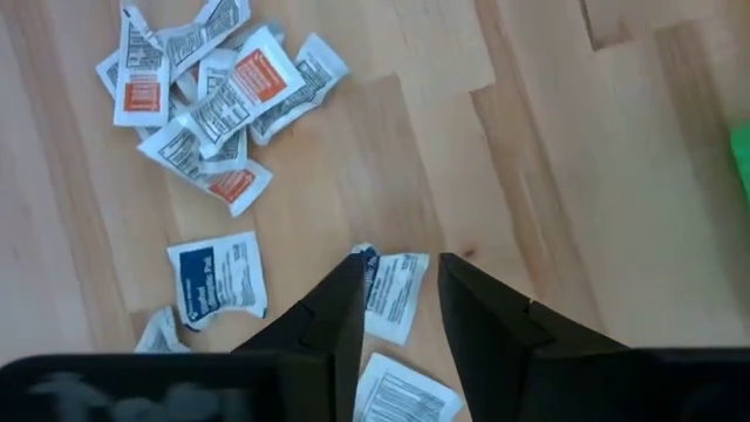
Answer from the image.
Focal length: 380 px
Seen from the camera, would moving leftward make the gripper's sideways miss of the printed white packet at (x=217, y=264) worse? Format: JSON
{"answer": "no"}
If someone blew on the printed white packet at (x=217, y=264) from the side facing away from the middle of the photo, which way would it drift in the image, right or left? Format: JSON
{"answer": "right"}
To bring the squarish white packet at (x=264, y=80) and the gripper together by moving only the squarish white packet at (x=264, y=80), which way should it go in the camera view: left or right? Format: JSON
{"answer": "right"}
